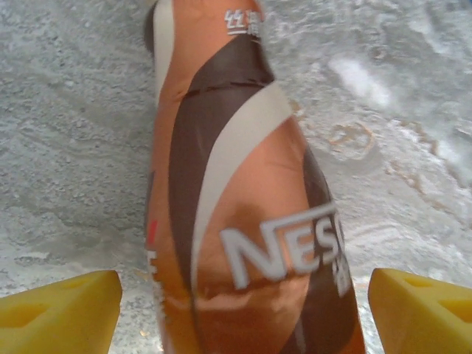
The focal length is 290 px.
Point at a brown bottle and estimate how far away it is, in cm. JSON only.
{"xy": [249, 269], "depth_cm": 6.4}
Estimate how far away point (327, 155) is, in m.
0.124
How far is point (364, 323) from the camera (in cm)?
13.7
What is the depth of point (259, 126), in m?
0.071
